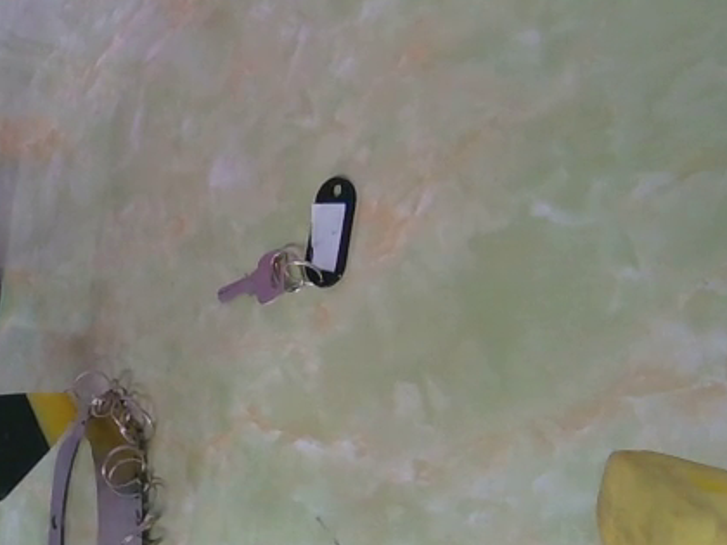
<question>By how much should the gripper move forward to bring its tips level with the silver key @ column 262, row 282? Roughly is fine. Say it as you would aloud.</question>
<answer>twenty-two centimetres</answer>
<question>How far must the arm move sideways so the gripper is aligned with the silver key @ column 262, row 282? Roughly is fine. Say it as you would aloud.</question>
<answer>one centimetre to the left</answer>
